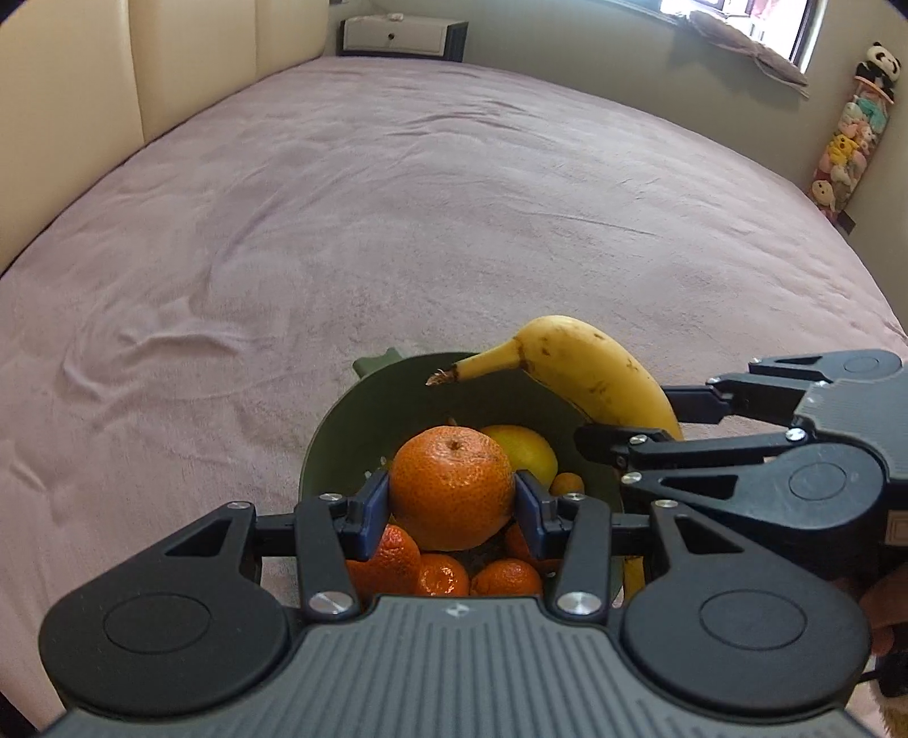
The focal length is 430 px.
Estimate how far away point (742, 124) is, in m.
1.537
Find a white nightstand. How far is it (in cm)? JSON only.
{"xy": [403, 37], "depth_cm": 131.8}
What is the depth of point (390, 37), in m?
1.321
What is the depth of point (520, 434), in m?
0.279
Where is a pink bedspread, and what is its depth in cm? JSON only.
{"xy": [396, 198], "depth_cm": 53.7}
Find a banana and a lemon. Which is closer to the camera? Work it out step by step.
Banana: at (590, 369), depth ≈ 18.0 cm
Lemon: at (527, 451), depth ≈ 27.1 cm
Depths: 18.0 < 27.1
Closer to the camera: banana
